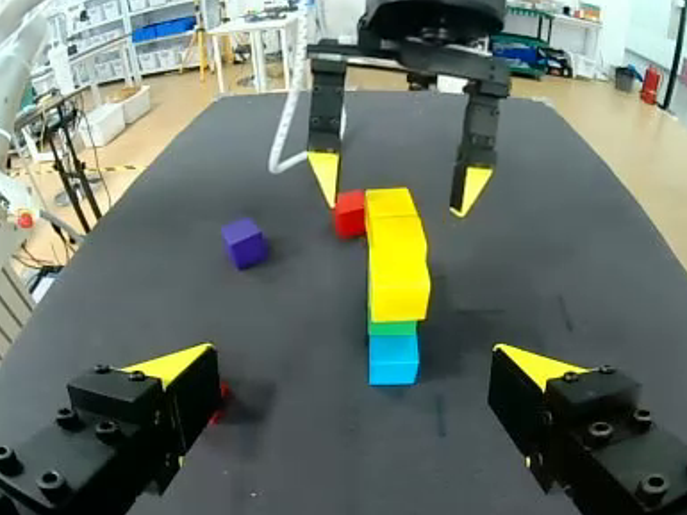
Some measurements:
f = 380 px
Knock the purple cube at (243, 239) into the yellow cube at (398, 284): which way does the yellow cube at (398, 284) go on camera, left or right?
right
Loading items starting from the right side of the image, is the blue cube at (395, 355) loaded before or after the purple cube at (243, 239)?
before
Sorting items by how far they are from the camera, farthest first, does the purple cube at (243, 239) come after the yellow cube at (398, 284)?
no
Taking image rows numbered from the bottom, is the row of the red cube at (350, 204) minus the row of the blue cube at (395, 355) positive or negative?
positive
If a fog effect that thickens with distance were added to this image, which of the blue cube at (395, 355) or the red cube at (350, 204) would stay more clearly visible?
the blue cube
